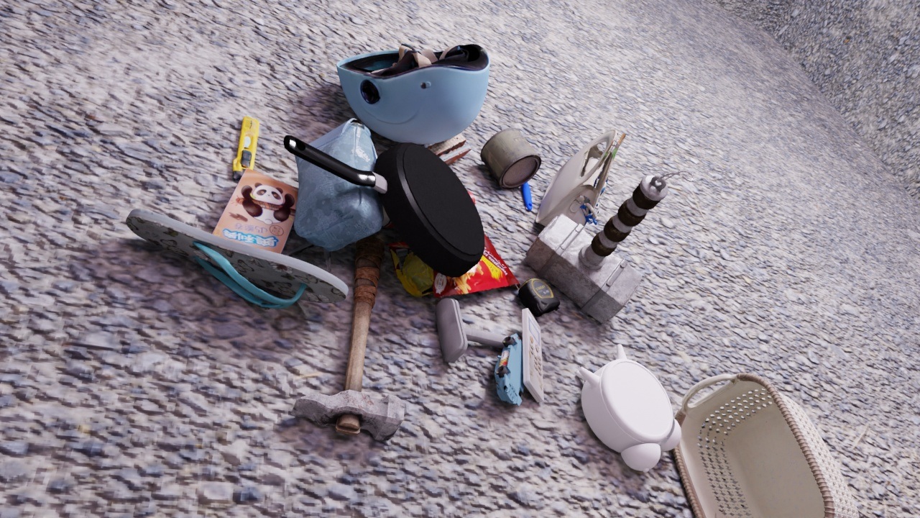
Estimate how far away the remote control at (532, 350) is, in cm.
94.2
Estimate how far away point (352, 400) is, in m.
0.815
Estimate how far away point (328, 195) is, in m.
0.848
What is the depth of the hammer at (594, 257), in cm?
98.4
